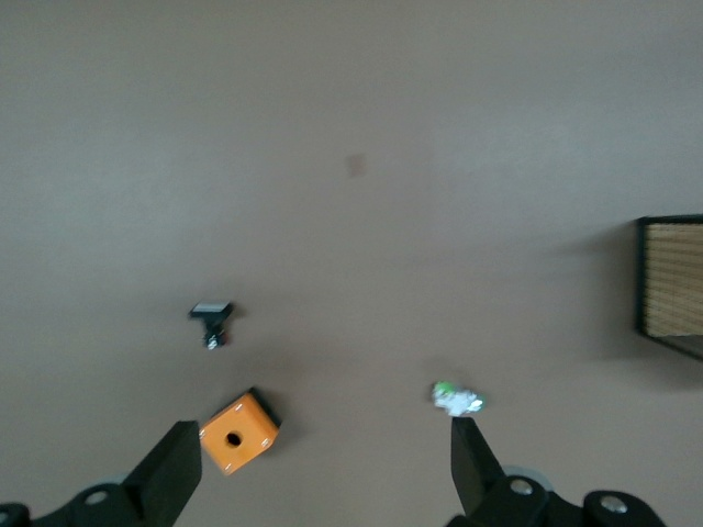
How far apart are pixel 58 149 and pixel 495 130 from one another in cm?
60.0

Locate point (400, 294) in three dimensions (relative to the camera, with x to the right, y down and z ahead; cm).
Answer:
(6.2, 3.6, 58.5)

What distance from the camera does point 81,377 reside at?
62.7 centimetres

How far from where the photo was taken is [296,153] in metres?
0.572

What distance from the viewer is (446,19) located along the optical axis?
54.2 centimetres

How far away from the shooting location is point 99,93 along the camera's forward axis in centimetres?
57.8

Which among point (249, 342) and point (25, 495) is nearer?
point (249, 342)

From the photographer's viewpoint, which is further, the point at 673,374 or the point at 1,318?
the point at 1,318

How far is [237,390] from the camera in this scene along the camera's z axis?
2.016ft

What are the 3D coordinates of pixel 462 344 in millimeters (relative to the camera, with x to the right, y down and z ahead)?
(149, 105, 587)

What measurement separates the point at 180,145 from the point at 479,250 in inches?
16.97

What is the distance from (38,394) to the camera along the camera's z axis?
0.634 metres

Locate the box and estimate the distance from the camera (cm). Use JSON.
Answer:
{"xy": [238, 433], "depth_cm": 55.5}

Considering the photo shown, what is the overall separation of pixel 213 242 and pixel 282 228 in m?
0.100

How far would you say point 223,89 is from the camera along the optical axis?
1.864ft

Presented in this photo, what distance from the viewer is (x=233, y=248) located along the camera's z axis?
59.2cm

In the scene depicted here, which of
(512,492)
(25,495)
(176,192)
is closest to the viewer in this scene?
(512,492)

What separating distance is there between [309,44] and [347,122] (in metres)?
0.113
